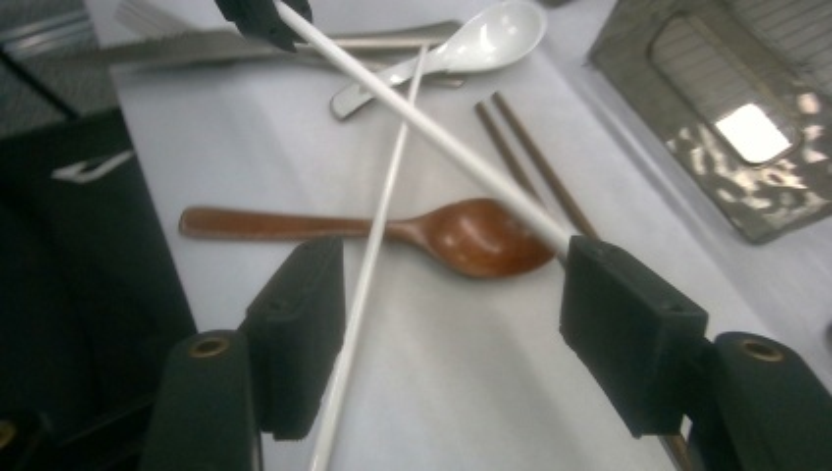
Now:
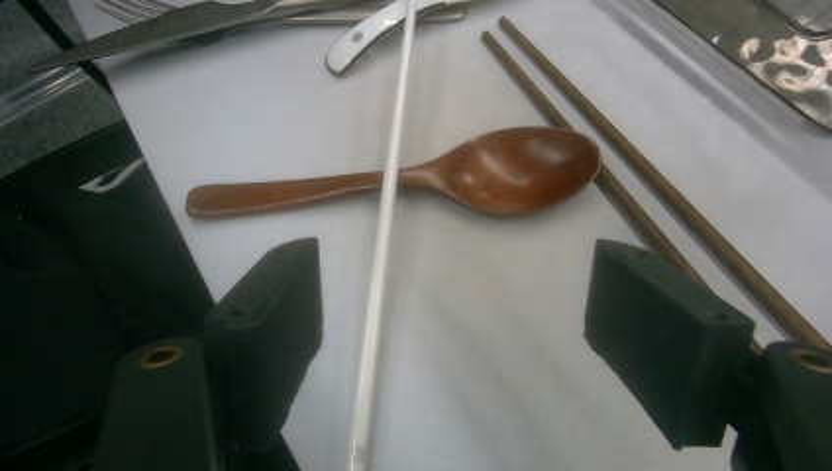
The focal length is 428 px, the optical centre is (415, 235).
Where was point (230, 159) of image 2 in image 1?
[227, 184]
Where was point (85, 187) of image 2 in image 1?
[64, 174]
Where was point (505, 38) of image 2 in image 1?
[496, 111]
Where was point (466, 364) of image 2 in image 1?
[423, 408]
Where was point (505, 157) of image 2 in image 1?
[482, 223]
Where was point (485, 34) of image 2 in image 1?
[479, 104]
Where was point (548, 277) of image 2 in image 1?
[505, 337]
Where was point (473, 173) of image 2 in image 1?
[452, 234]
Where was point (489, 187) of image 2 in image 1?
[465, 248]
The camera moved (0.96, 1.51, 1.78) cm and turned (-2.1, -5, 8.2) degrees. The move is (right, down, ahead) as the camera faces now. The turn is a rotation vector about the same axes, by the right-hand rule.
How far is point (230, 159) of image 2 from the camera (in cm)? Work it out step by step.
Match in image 1: (227, 184)
Lens distortion: small
With the camera's turn undone = (227, 184) rotated by (2.1, 5, -8.2) degrees = (263, 194)
Shift in y = 194 − 159 = 35 px
Pixels from centre = 194 − 235 = -41 px
Depth = (focal length × move down − pixels from centre × move ahead) / shift = (428 × 1.51 − (-41) × 1.78) / 35 = (646.28 − (-72.98)) / 35 = 719.26 / 35 = 20.6 cm
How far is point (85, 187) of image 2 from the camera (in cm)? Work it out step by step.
Match in image 1: (64, 174)
Lens distortion: small
With the camera's turn undone = (64, 174) rotated by (2.1, 5, -8.2) degrees = (116, 208)
Shift in x = 116 − 85 = 31 px
Pixels from centre = 116 − 415 = -299 px
Depth = (focal length × move right − pixels from centre × move ahead) / shift = (428 × 0.96 − (-299) × 1.78) / 31 = (410.88 − (-532.22)) / 31 = 943.1 / 31 = 30.4 cm
